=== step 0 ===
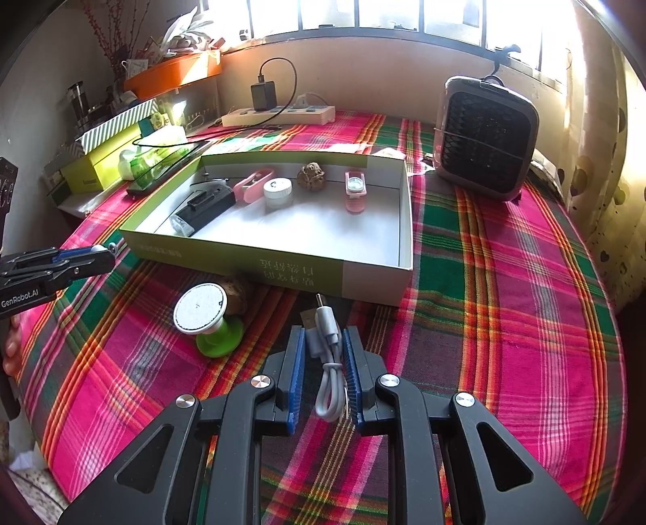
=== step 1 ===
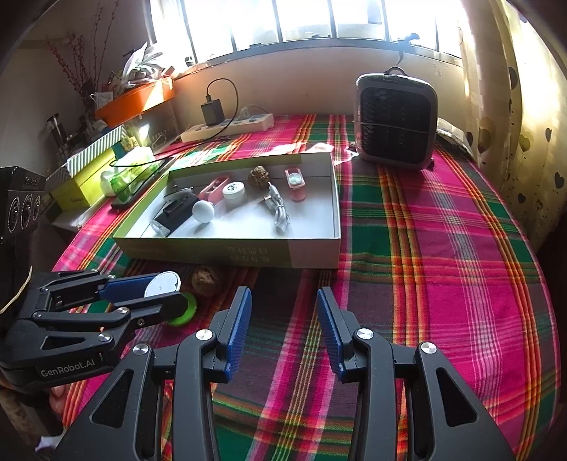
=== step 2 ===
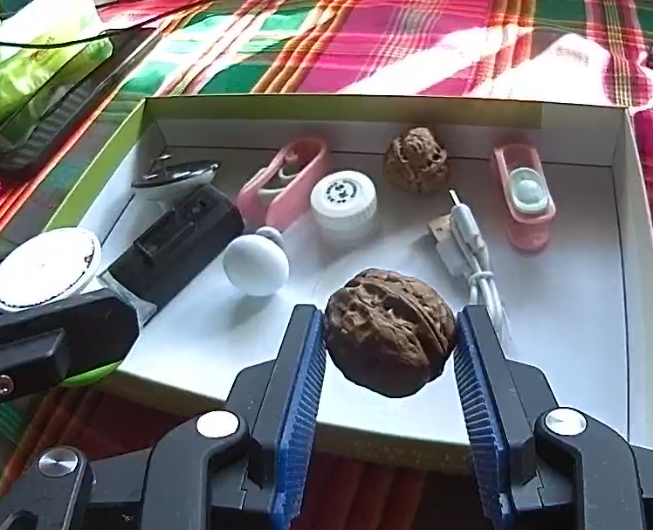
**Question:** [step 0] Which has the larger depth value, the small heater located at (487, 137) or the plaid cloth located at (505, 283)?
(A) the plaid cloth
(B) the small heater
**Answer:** B

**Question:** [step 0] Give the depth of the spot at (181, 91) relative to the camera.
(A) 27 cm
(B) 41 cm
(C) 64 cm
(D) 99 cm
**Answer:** B

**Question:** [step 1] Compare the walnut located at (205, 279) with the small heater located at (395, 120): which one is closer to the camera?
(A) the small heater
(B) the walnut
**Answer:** B

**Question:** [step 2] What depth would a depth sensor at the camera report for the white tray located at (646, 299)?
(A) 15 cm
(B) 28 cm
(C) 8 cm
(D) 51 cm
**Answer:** A

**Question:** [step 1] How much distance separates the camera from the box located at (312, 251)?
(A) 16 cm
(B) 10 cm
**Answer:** A

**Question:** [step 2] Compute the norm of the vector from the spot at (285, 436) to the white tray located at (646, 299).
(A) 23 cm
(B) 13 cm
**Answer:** B

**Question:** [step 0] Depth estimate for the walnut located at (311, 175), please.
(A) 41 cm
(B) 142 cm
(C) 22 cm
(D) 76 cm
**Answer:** C

